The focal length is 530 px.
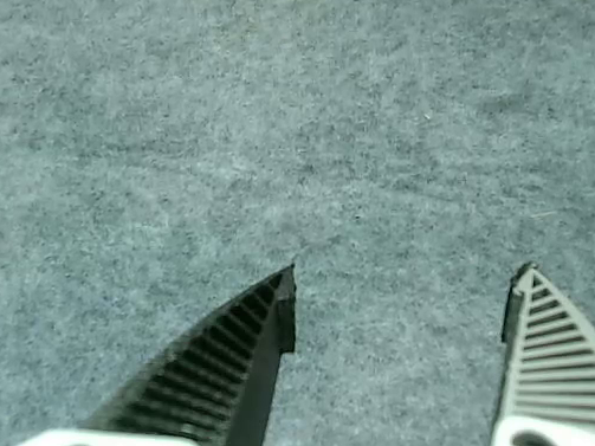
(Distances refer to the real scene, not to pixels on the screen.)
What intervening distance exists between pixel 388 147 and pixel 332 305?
57mm

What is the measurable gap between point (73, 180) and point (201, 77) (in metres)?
0.059

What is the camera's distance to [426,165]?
17.6cm

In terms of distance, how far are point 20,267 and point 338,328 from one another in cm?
11.1

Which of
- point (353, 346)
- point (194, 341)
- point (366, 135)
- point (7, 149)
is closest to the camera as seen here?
point (194, 341)

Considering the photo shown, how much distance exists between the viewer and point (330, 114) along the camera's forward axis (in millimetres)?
187

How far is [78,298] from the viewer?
182mm

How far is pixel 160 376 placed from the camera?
0.092m

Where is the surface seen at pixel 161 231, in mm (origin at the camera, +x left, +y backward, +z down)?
(46, -185, 3)

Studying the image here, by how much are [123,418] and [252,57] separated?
0.489ft

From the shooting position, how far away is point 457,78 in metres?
0.183

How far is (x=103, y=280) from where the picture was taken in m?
0.183

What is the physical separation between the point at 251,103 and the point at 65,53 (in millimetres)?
82

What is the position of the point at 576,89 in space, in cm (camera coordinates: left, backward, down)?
(-9.4, -17.5, -4.5)

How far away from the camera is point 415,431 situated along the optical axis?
15.2 centimetres

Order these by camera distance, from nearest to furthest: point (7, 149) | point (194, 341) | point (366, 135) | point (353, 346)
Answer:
point (194, 341) < point (353, 346) < point (366, 135) < point (7, 149)

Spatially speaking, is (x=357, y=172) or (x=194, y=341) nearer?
(x=194, y=341)

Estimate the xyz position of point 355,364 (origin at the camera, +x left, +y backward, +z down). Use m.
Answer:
(-0.017, -0.160, 0.042)

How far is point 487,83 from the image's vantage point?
7.12 inches

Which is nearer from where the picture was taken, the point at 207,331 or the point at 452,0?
the point at 207,331

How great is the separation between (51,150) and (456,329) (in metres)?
0.156

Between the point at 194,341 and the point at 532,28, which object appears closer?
the point at 194,341

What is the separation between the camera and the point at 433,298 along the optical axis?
162mm
